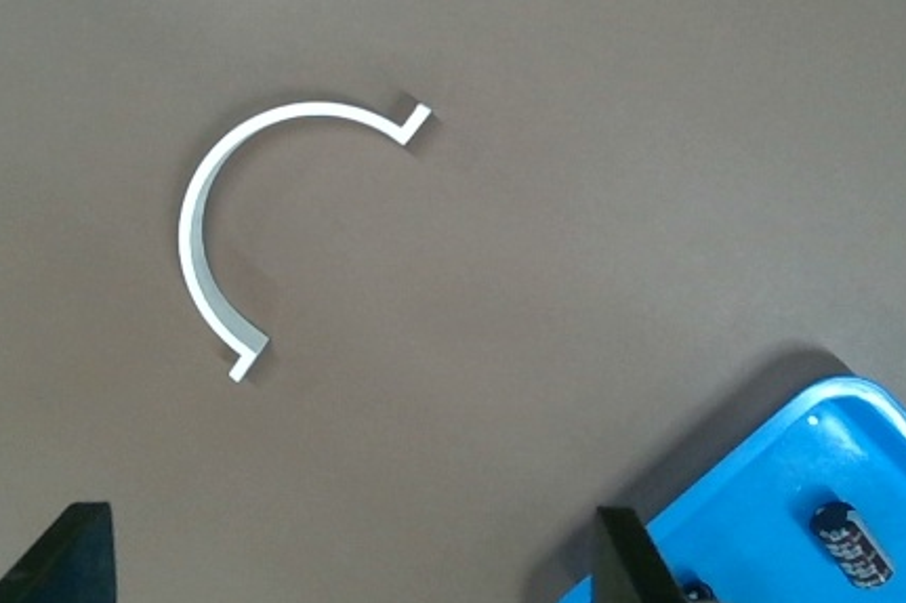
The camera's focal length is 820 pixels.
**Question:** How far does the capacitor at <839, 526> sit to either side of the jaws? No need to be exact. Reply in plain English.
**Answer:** The horizontal offset in the image from the tool tip to the capacitor at <839, 526> is 0.28 m to the right.

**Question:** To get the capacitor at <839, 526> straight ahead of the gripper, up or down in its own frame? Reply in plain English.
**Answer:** In the gripper frame, the vertical direction toward the capacitor at <839, 526> is down.

